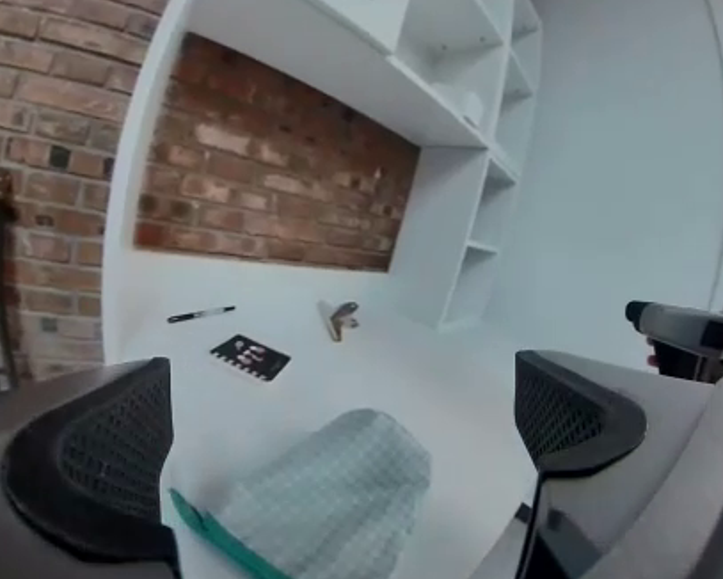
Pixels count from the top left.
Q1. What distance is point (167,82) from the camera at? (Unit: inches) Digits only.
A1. 14.0

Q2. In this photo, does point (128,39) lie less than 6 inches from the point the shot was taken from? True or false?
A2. false

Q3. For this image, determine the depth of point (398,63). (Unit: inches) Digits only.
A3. 13.4

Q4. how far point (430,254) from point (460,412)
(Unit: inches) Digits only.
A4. 17.7

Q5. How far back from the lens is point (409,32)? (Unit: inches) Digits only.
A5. 22.3

